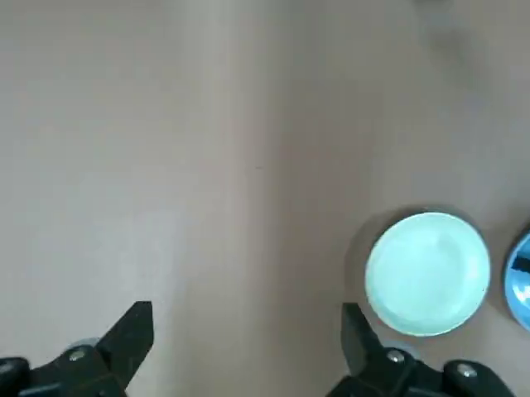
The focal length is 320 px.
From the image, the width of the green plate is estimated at 204mm.
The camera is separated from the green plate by 510mm.
